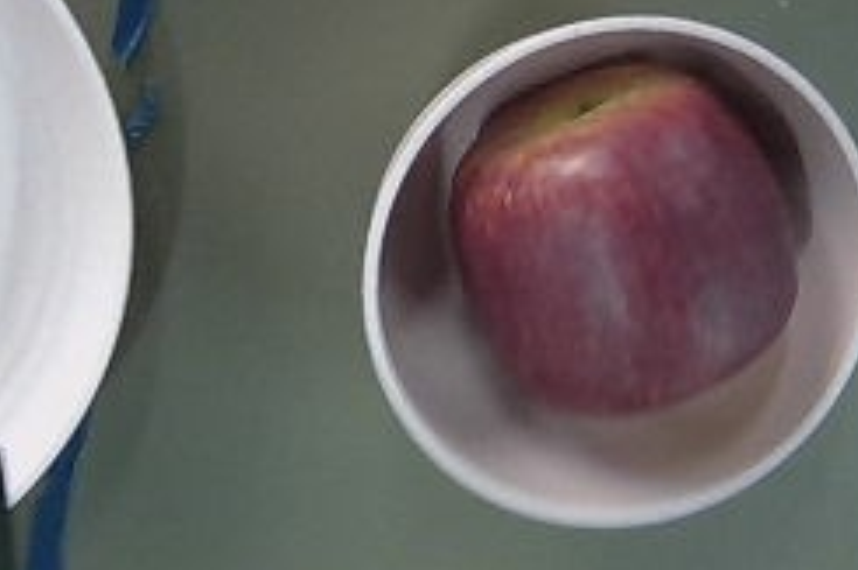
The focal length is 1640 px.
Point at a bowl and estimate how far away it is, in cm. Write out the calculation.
Position in the image: (555, 466)
Endpoints: (621, 19), (621, 526)
Size in the image = 526 - 19 = 507 px
Real size ~ 11.8 cm
Depth = focal length * real size / size in the image = 1640 * 11.8 / 507 = 38.2 cm
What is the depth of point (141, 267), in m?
0.40
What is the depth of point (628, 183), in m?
0.35
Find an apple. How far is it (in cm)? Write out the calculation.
Position in the image: (618, 201)
Endpoints: (554, 79), (689, 394)
Size in the image = sqrt((689 - 554)**2 + (394 - 79)**2) = 343 px
Real size ~ 7.6 cm
Depth = focal length * real size / size in the image = 1640 * 7.6 / 343 = 36.3 cm
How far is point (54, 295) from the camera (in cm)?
38.6
